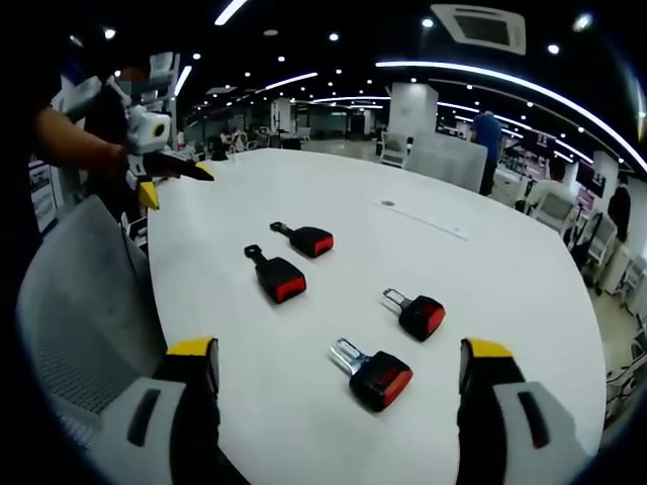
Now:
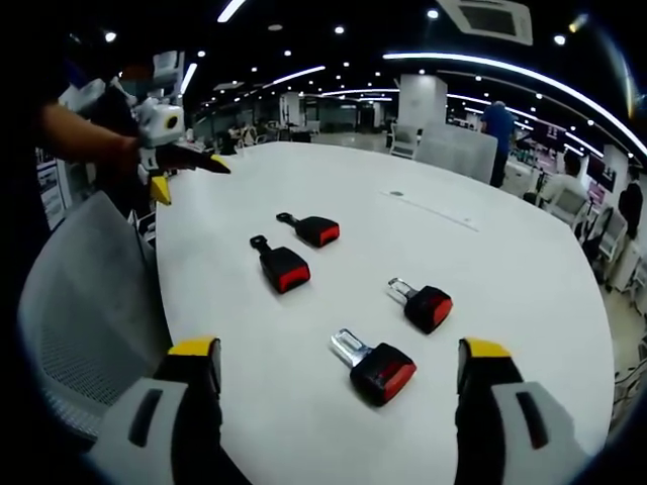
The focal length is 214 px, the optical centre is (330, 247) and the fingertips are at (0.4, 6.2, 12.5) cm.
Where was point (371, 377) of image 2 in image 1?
[370, 384]
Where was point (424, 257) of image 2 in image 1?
[415, 266]
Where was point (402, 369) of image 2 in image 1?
[400, 375]
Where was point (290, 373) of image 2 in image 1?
[290, 381]
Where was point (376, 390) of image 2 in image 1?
[376, 396]
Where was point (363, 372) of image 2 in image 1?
[362, 379]
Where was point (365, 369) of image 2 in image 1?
[364, 376]
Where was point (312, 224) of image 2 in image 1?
[307, 235]
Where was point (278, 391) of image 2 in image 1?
[278, 398]
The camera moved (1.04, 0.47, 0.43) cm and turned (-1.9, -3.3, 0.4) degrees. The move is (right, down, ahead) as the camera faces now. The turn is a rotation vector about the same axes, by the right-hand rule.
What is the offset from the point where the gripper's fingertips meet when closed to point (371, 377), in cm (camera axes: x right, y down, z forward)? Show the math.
In image 1: (370, 384)
Lens distortion: too large to triangulate
Depth ≈ 15.1 cm
Right of the camera ≈ 3.4 cm
Down from the camera ≈ 10.8 cm
Offset = (right, down, depth) - fingertips = (3.4, 10.8, 15.1) - (0.4, 6.2, 12.5) = (3.0, 4.6, 2.6) cm
Between the fingers? no
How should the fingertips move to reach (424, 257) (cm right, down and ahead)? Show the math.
In image 1: (415, 266)
Lens distortion: small
With the camera's turn undone = (415, 266) rotated by (1.9, 3.3, -0.4) degrees = (430, 259)
Shift in x = 430 - 424 = 6 px, too small to triangulate
Depth ≈ 32.8 cm
Right of the camera ≈ 15.4 cm
Down from the camera ≈ 1.5 cm
Offset = (right, down, depth) - fingertips = (15.4, 1.5, 32.8) - (0.4, 6.2, 12.5) = (15.0, -4.7, 20.3) cm
Between the fingers? no
